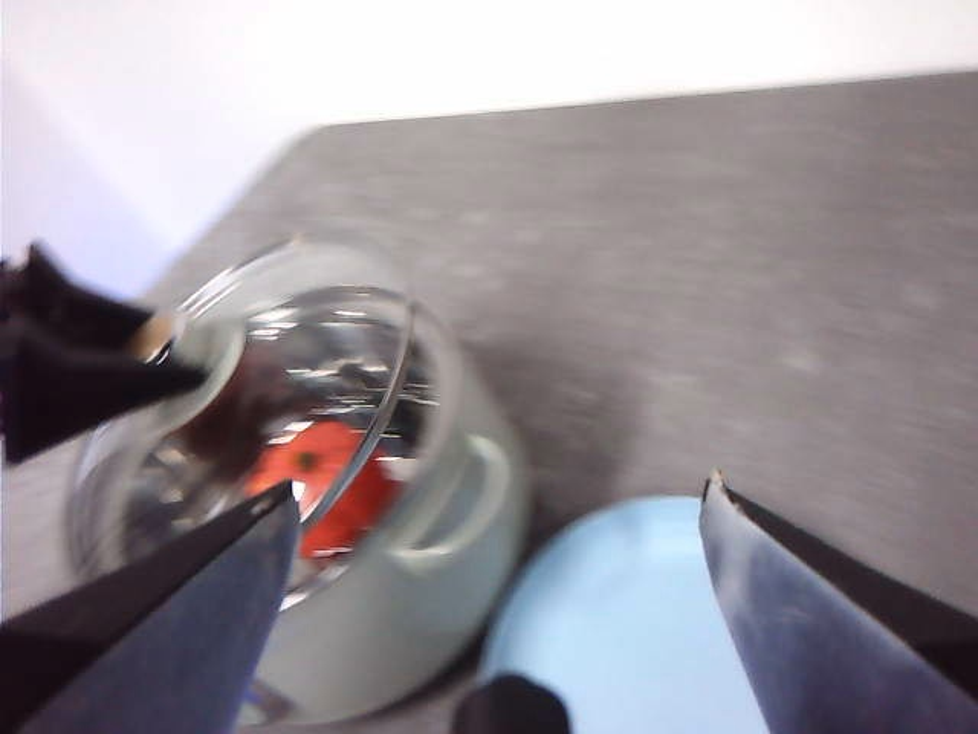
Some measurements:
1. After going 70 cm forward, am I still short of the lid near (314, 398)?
no
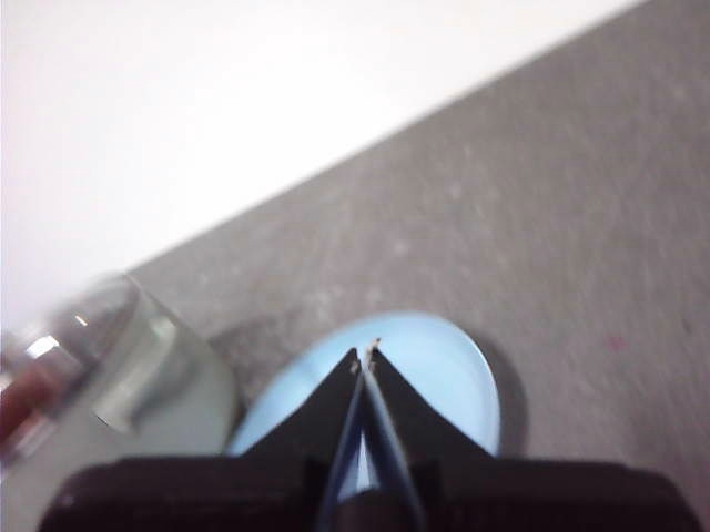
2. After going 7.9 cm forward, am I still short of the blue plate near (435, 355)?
yes
